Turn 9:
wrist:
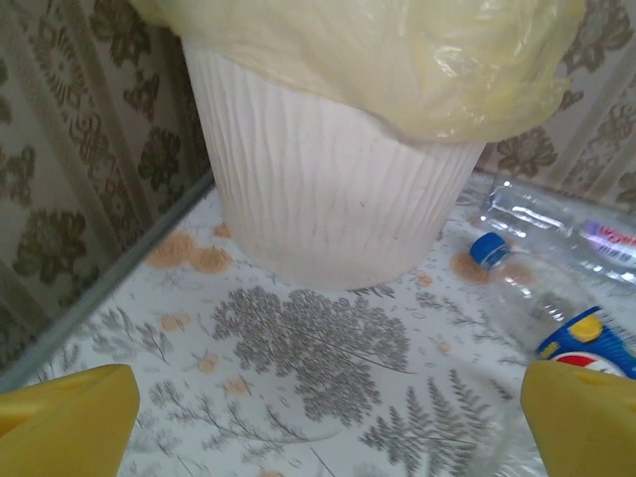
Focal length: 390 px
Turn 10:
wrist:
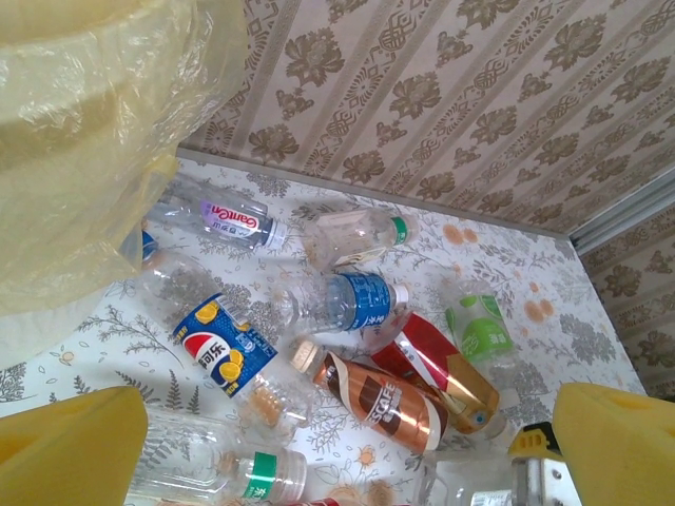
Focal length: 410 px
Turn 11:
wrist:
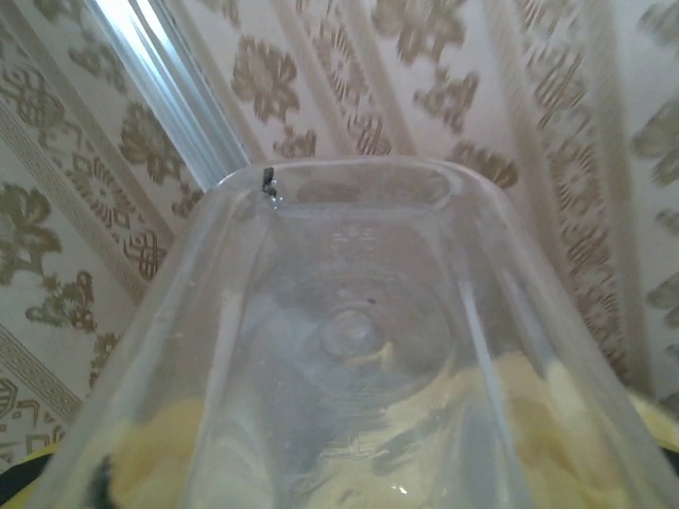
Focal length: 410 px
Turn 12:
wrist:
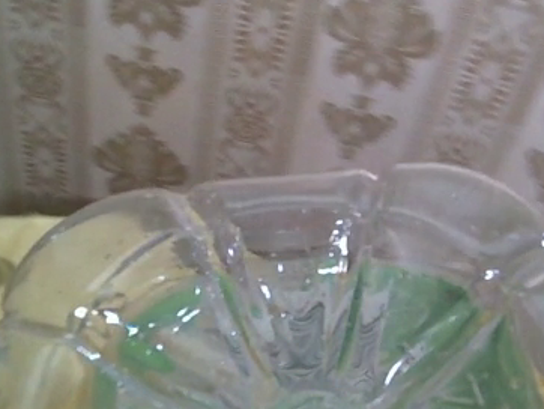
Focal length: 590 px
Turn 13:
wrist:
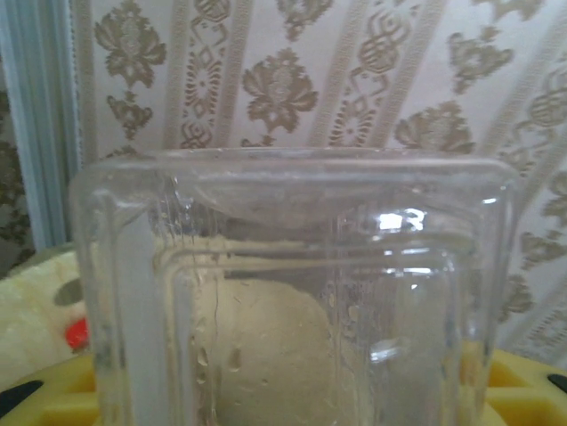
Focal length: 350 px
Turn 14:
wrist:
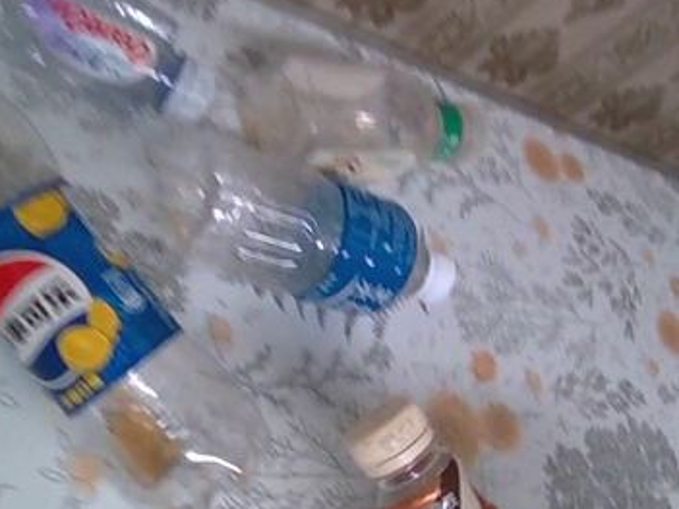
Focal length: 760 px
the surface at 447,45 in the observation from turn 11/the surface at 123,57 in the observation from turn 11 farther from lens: the surface at 123,57 in the observation from turn 11
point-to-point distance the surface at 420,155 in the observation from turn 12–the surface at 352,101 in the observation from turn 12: 6.2 cm
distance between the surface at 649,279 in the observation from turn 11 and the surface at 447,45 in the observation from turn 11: 24.0 cm
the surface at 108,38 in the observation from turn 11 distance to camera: 33.5 cm
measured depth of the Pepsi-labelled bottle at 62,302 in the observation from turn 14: 27.3 cm
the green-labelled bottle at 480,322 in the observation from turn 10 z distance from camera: 51.4 cm
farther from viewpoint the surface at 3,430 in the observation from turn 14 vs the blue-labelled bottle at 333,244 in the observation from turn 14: the blue-labelled bottle at 333,244 in the observation from turn 14
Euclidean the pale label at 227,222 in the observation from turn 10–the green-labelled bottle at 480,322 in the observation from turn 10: 32.7 cm
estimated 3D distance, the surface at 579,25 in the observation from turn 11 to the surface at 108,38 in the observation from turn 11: 34.8 cm
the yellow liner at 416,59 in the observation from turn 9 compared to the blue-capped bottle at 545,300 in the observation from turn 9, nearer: the yellow liner
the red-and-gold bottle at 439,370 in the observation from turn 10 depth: 43.1 cm
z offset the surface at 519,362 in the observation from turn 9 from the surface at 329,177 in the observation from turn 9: 6.8 cm
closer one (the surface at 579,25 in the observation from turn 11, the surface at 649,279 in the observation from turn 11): the surface at 579,25 in the observation from turn 11
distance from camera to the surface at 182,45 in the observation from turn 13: 30.2 cm
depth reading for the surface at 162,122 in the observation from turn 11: 36.7 cm
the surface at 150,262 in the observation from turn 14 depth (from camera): 36.6 cm
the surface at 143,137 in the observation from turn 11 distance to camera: 35.1 cm
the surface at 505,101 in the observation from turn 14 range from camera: 63.4 cm
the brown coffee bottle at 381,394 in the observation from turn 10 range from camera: 39.3 cm
